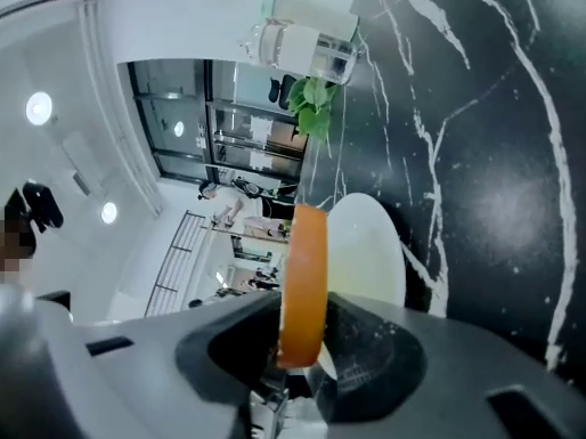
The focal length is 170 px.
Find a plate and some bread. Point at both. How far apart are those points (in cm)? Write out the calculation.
Plate: pixel (366, 250), depth ≈ 12.5 cm
Bread: pixel (302, 284), depth ≈ 8.8 cm
Difference in the image plane ≈ 5.1 cm
Depth difference = 12.5 - 8.8 = 3.7 cm
Distance = √(difference in the image plane² + depth difference²) = √(5.1² + 3.7²) = 6.3 cm
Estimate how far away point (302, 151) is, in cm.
386.0
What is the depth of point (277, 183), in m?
4.344
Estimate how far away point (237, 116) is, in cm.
327.9
